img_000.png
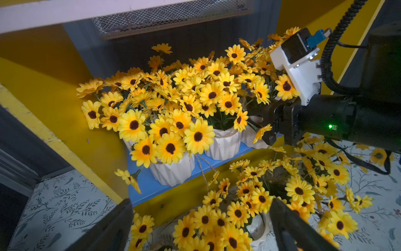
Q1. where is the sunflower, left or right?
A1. Left.

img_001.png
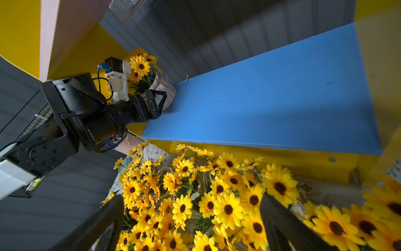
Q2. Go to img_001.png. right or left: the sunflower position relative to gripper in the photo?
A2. Right.

